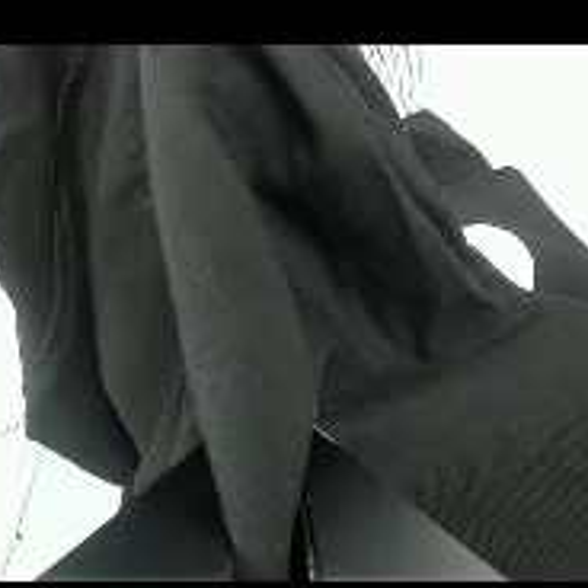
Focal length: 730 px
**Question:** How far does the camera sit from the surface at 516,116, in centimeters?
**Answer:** The depth is 49.1 centimeters.

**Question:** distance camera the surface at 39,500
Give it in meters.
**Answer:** 0.423 meters.

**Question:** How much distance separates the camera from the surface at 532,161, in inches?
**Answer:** 18.0 inches, roughly.

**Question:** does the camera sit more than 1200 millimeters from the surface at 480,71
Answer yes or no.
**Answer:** No.

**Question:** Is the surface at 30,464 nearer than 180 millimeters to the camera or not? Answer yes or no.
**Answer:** No.

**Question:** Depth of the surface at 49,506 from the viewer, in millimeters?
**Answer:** That's 416 millimeters.

